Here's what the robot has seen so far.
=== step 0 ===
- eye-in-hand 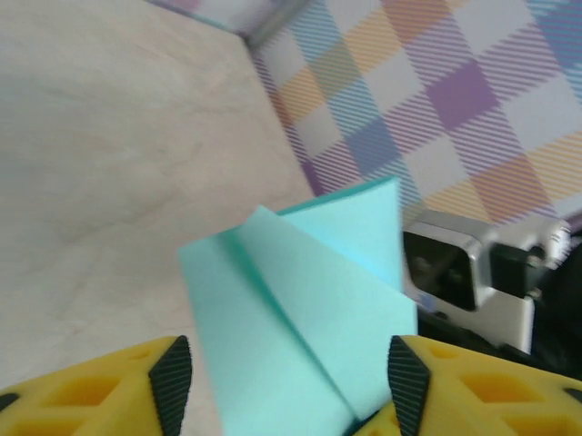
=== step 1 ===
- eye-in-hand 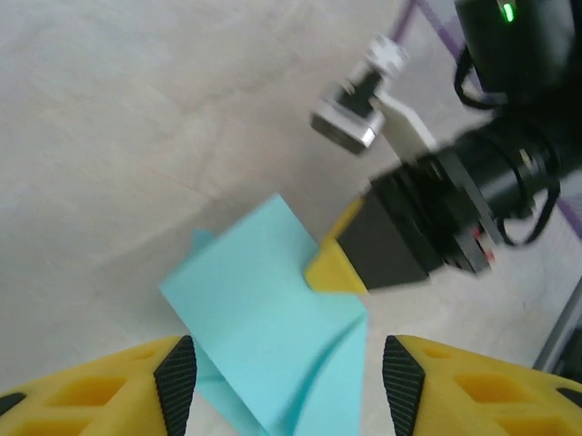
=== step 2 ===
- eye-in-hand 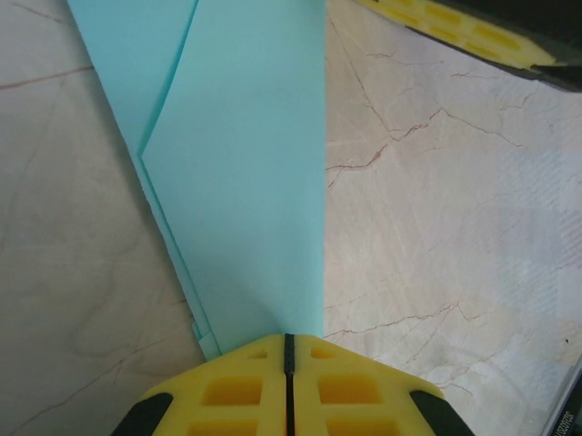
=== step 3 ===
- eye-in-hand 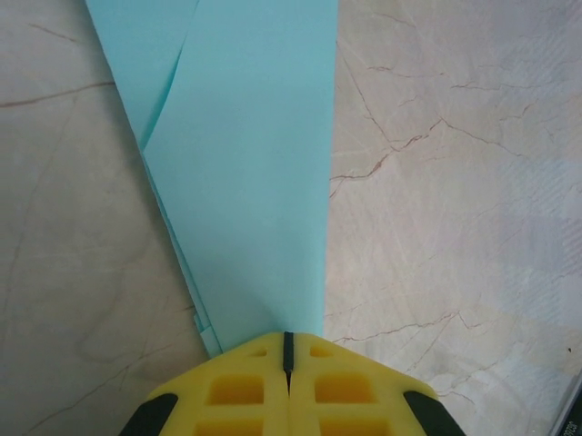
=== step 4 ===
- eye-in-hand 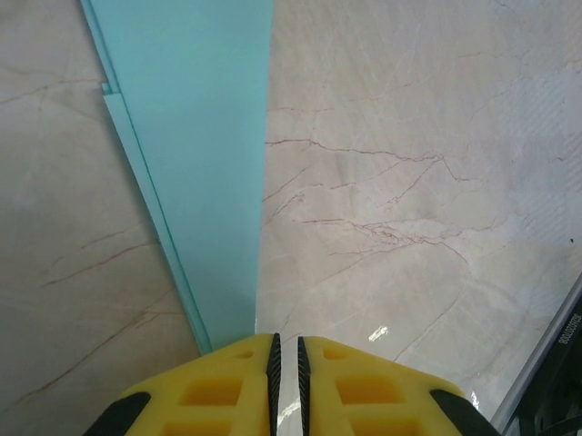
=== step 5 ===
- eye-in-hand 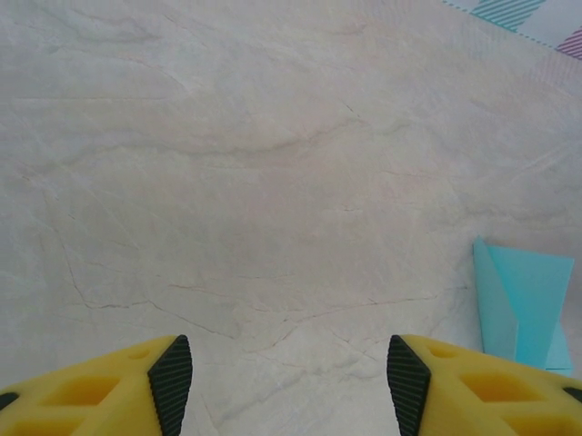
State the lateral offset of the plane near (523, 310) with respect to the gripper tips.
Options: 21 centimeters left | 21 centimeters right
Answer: 21 centimeters right
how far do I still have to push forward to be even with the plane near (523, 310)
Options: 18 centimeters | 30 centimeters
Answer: 18 centimeters
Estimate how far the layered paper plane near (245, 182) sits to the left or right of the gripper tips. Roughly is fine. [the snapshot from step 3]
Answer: 1 centimeter left
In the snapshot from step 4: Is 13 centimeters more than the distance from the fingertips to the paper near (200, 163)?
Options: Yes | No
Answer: Yes
